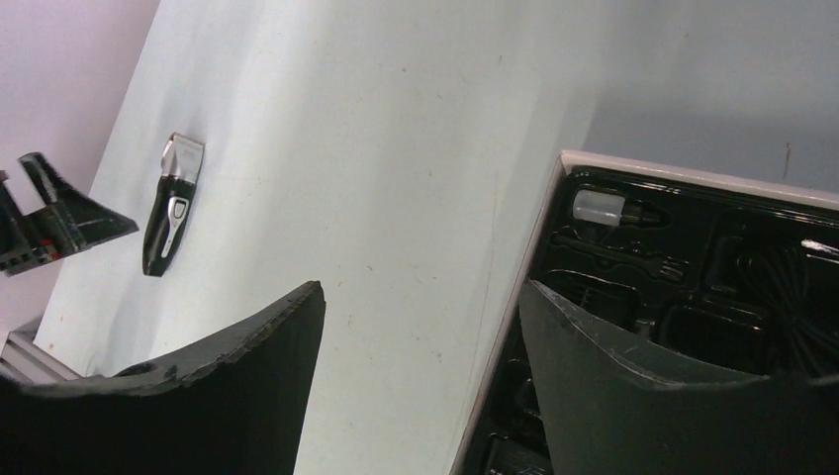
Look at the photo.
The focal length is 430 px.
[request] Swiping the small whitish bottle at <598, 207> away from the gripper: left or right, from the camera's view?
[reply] right
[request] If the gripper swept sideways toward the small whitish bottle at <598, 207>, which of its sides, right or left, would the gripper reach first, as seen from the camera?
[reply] left
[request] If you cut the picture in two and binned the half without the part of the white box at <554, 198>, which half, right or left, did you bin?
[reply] left
